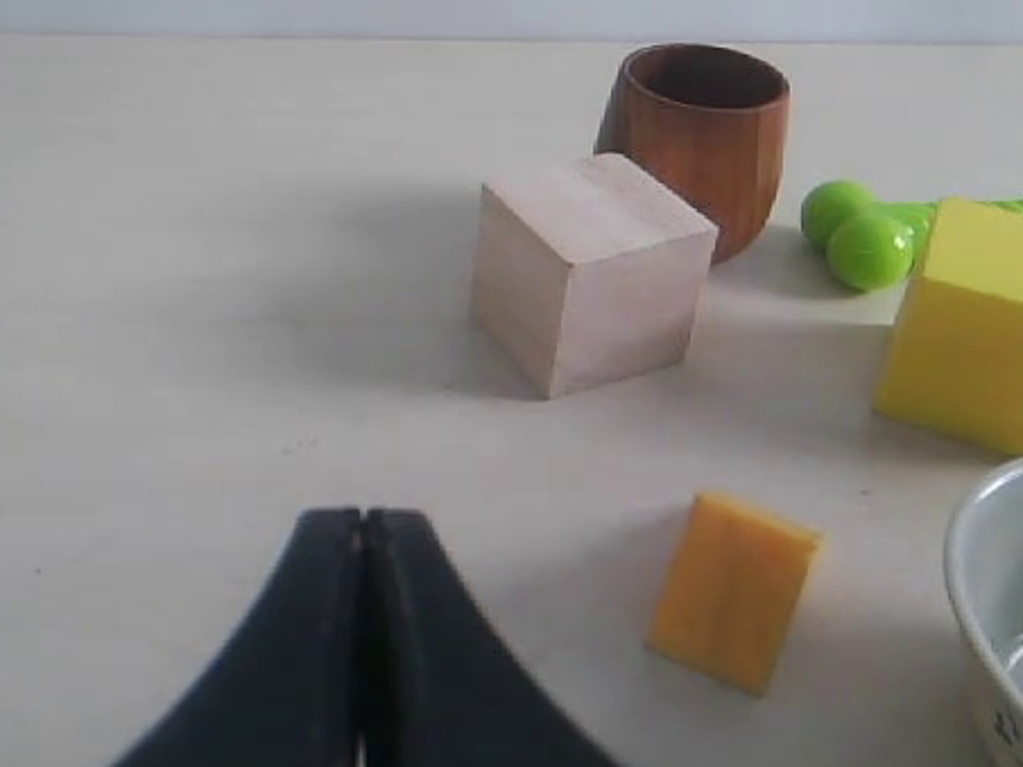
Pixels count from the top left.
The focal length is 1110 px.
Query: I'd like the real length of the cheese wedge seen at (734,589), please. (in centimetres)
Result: That's around 4.8 cm.
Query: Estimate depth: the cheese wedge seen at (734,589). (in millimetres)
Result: 300 mm from the camera.
